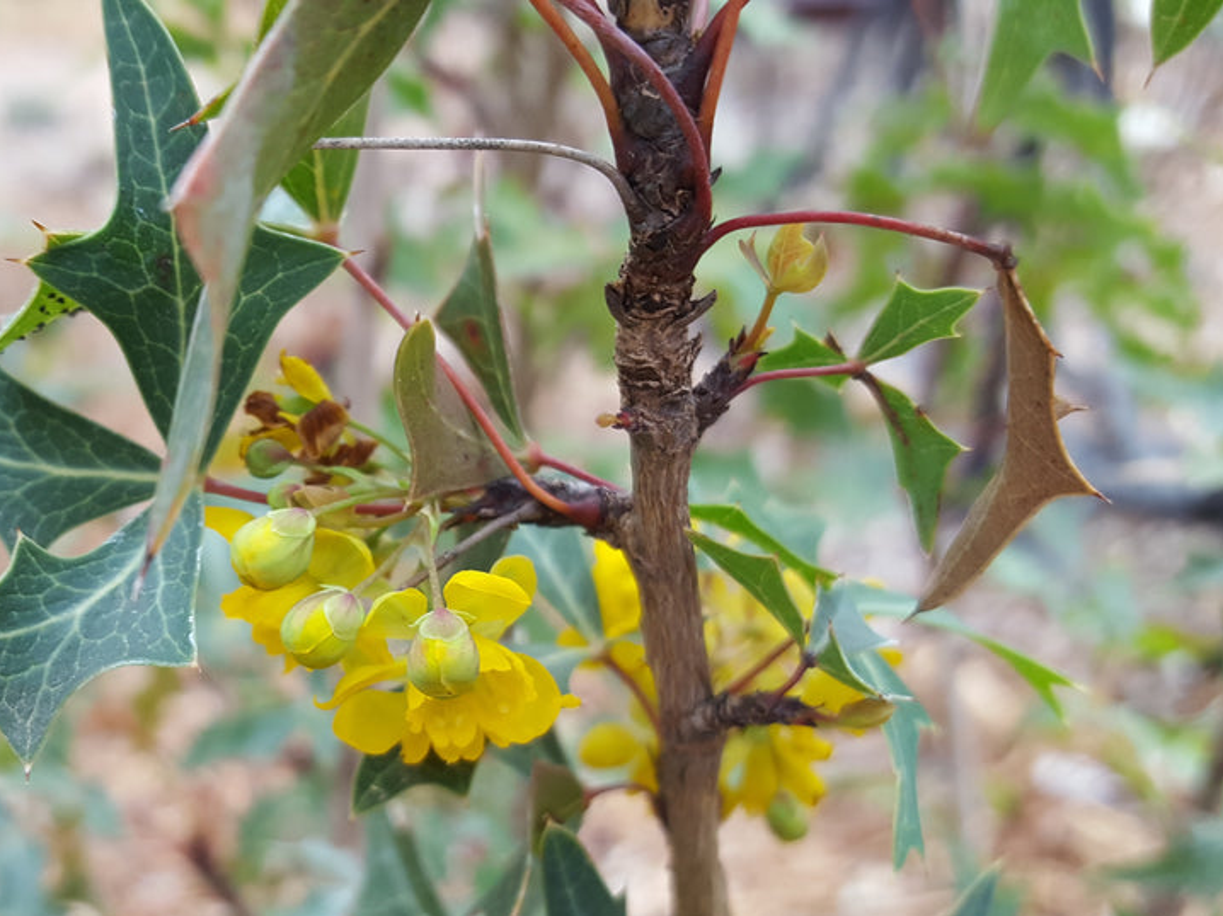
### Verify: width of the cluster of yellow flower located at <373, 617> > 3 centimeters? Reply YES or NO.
NO

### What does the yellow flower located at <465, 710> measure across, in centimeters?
1.4 centimeters

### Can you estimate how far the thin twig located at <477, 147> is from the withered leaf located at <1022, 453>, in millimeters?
34 millimeters

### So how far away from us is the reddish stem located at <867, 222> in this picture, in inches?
2.7 inches

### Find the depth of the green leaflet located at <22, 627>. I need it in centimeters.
7.9 centimeters

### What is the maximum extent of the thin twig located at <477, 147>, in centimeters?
1.5 centimeters

